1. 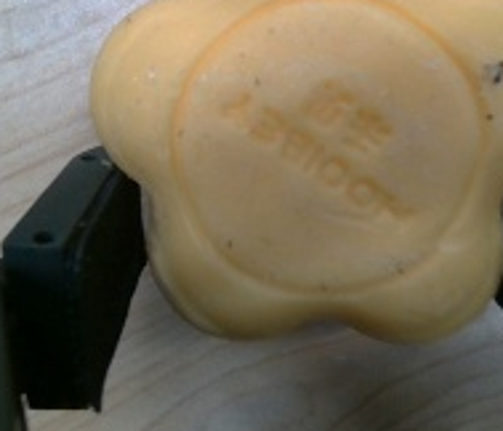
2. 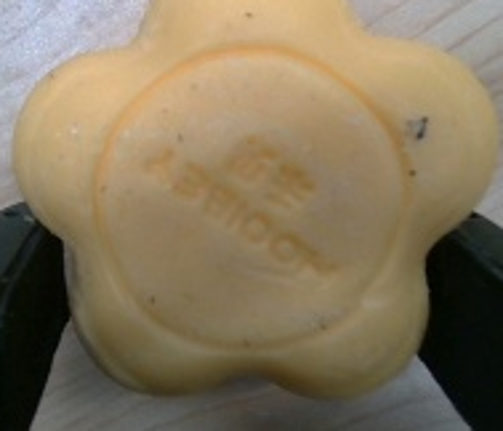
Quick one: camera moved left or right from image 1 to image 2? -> right
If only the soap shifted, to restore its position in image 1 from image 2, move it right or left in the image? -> right
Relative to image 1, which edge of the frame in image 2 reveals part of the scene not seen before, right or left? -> right
